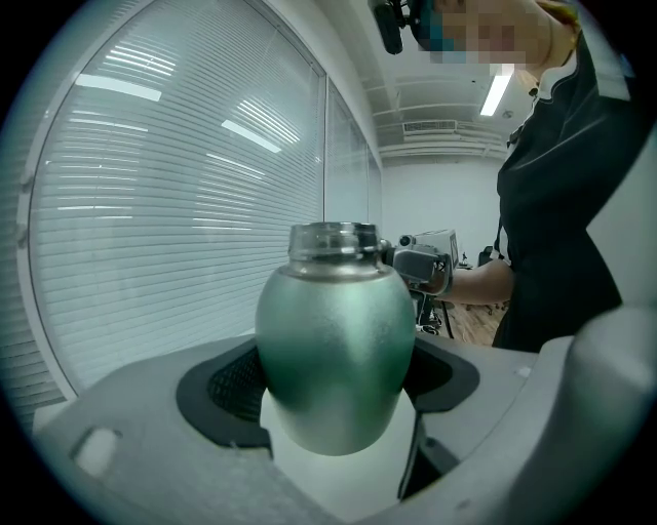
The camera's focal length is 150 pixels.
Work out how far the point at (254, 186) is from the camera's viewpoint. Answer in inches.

19.2 in

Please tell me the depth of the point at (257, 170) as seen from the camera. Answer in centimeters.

48.7 cm

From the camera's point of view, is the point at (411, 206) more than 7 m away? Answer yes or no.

no

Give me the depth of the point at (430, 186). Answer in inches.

99.9 in

